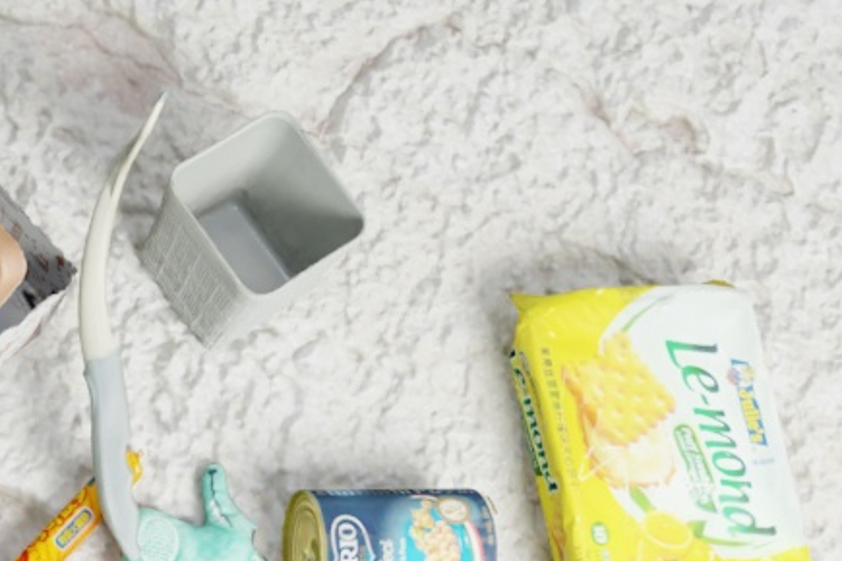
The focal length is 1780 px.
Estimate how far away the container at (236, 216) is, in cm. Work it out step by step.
Endpoints: (155, 284), (329, 164)
True size: about 12.4 cm
Apparent size = sqrt((329 - 155)^2 + (284 - 164)^2) = 211 px
Distance from the camera = focal length * true size / apparent size = 1780 * 12.4 / 211 = 104.6 cm
